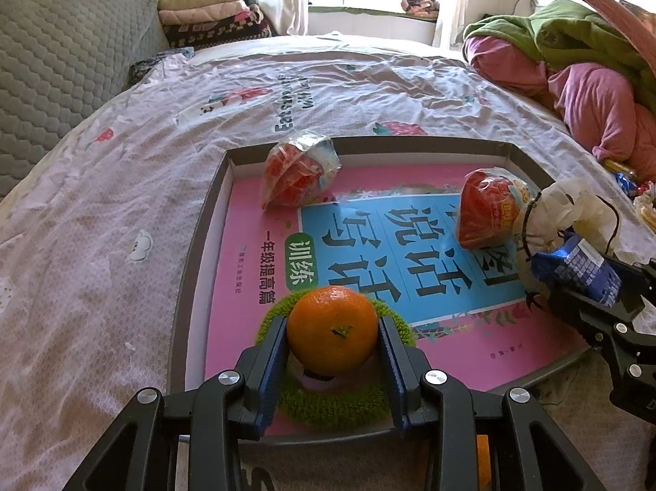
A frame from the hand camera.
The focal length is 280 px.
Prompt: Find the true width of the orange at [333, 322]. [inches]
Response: 1.4in

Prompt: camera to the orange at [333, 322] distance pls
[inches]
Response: 4.0in

